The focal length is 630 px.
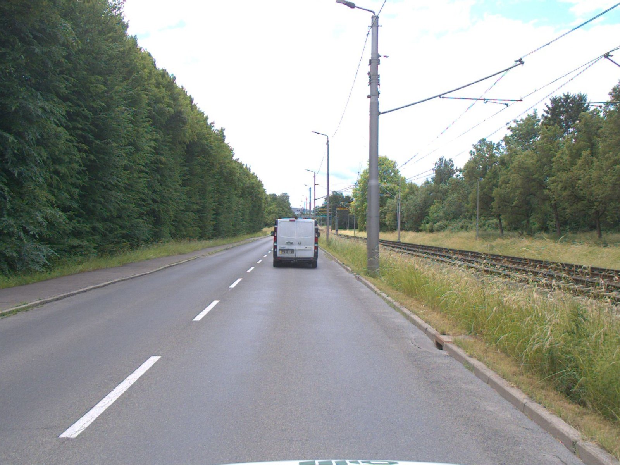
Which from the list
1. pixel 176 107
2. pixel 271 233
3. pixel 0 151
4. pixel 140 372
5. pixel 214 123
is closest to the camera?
pixel 140 372

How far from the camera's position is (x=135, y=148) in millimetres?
28533

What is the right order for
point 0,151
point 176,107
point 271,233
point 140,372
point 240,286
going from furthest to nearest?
point 176,107 > point 271,233 > point 0,151 > point 240,286 > point 140,372

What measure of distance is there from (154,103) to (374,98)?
2091cm

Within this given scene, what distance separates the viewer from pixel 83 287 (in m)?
16.8

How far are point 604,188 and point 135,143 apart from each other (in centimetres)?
2822

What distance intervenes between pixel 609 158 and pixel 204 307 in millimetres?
33313

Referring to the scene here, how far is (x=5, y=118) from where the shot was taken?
61.1 ft

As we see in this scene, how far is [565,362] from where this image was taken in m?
6.12

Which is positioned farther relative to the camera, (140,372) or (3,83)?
(3,83)

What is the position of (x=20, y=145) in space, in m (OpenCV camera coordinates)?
(-8.44, -2.42, 18.31)

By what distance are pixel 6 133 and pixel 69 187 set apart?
4.29 m

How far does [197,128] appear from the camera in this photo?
46.6 metres

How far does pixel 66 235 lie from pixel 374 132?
42.1ft

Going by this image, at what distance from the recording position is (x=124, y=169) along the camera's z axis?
3083cm

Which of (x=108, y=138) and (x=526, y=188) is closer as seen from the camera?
(x=108, y=138)

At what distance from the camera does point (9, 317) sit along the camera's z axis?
11.5m

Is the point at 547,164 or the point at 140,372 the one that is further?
the point at 547,164

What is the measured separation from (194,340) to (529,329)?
177 inches

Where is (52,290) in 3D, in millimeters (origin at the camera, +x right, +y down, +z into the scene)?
(-6501, 1391, 15842)

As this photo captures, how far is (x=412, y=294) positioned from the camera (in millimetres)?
14067

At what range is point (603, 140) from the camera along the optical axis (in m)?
40.8

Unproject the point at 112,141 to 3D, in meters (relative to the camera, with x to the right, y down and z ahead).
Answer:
(-8.32, -3.68, 26.51)
